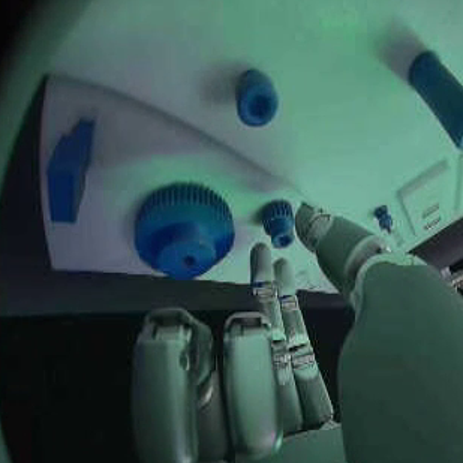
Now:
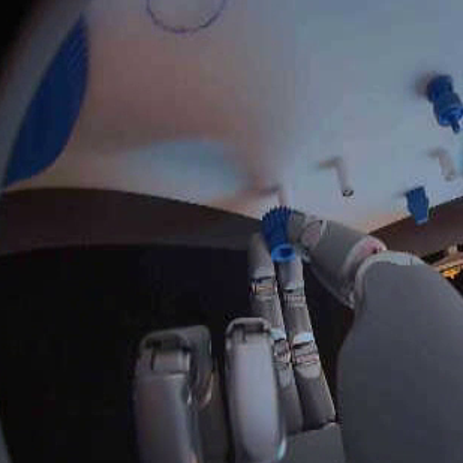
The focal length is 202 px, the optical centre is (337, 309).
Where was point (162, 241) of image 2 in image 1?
[223, 309]
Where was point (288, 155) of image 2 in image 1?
[307, 257]
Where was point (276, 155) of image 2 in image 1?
[301, 258]
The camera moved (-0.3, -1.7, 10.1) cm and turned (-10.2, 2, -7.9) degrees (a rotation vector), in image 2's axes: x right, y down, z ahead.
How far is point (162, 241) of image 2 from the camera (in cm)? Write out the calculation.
Match in image 1: (223, 309)
Lens distortion: too large to triangulate
Depth ≈ 13.5 cm
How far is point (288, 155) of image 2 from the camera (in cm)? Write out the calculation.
Match in image 1: (307, 257)
Lens distortion: too large to triangulate
Depth ≈ 9.9 cm
